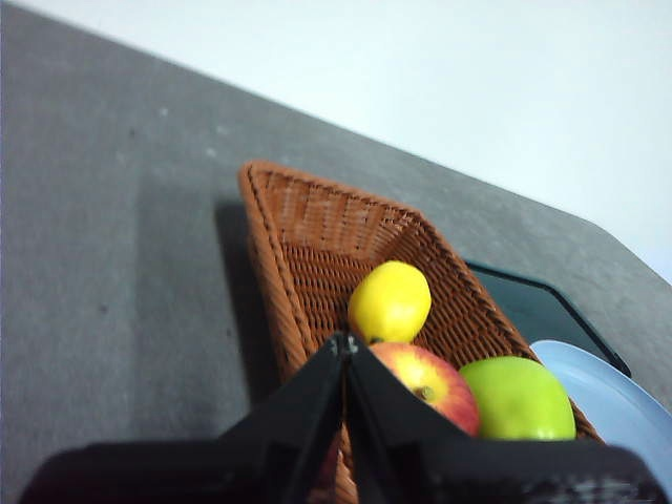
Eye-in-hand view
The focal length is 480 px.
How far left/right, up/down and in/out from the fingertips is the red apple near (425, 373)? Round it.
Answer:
2 inches right, 3 inches down and 4 inches forward
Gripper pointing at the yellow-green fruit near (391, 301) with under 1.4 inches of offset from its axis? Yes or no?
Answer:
No
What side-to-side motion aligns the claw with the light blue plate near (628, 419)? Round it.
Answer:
11 inches right
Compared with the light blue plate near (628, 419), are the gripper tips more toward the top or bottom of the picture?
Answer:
Top
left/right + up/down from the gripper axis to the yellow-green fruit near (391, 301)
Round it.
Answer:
1 inch right and 3 inches down
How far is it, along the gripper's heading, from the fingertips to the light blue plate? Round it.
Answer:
~10 inches
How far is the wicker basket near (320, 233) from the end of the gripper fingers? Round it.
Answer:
~12 inches
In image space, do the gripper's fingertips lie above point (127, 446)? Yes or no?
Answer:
Yes
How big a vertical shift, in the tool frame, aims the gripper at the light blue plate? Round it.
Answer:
9 inches down
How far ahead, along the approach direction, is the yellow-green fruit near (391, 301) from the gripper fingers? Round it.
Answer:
~7 inches
